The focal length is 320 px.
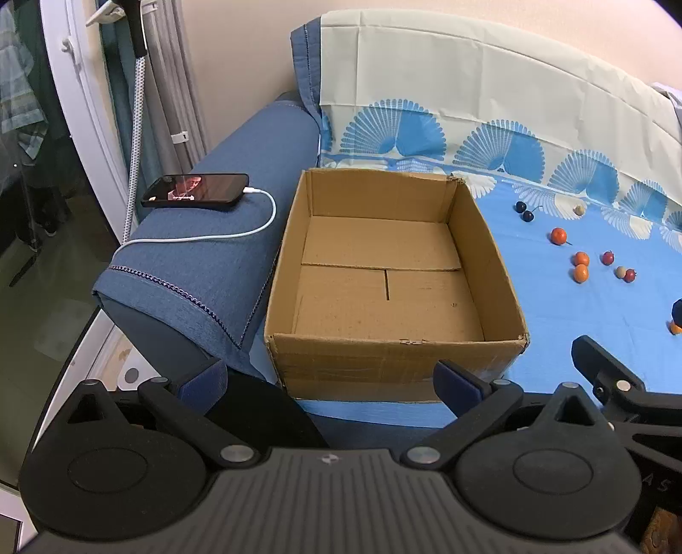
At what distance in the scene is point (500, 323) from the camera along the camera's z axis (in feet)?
1.177

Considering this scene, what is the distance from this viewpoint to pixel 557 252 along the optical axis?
0.561m

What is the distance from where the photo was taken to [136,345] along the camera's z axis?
36.5 centimetres

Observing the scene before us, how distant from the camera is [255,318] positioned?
42.8 cm

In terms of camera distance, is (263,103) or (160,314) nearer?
(160,314)

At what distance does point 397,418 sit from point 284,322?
190 mm

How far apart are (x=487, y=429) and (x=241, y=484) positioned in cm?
5.9

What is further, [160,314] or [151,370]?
[151,370]

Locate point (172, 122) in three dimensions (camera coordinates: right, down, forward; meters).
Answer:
(-0.455, -0.465, 0.736)

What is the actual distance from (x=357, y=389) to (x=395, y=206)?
34.8 cm

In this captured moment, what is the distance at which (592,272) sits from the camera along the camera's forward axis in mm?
520

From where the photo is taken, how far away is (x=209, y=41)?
2.495 ft

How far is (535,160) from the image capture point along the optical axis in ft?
2.257

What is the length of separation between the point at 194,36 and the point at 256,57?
9.89 inches

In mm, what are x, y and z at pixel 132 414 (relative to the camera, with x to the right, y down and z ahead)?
(-63, 41, 80)

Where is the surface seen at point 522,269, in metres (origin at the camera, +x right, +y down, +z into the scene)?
(0.365, -0.029, 0.532)

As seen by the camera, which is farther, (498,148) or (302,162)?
(498,148)

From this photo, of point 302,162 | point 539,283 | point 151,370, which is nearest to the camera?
point 539,283

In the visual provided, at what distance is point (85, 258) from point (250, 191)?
1.112m

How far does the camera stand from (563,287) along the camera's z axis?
19.69 inches

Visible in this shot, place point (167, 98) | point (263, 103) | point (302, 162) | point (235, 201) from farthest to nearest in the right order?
1. point (263, 103)
2. point (167, 98)
3. point (302, 162)
4. point (235, 201)

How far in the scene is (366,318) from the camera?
44.4 centimetres

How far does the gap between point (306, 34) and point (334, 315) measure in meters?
0.690
